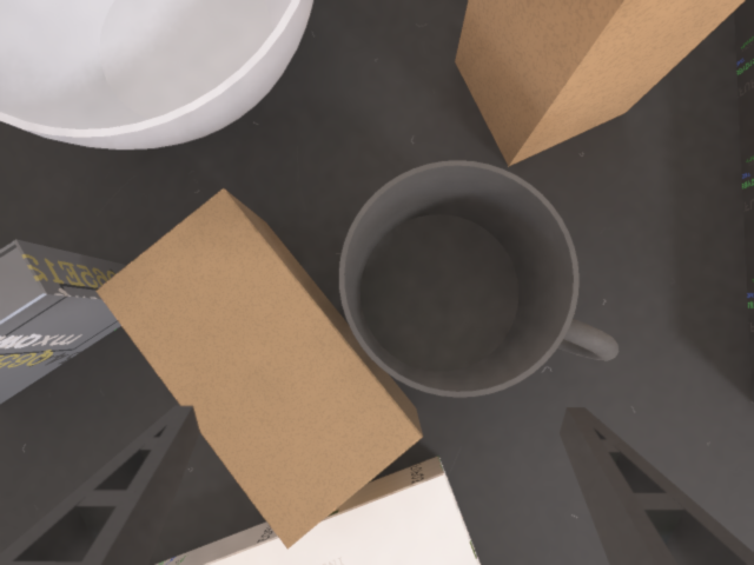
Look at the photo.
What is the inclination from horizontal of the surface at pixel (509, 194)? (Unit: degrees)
90 deg
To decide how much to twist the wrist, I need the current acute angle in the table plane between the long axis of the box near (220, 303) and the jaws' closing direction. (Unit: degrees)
50 deg
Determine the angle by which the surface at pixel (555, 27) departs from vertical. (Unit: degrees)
0 deg
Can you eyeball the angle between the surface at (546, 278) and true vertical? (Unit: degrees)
0 deg
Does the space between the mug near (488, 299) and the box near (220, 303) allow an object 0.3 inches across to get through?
no
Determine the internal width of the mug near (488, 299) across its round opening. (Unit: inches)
3.7 inches
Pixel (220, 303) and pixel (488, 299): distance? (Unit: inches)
5.8 inches
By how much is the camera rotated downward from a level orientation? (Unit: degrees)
84 deg
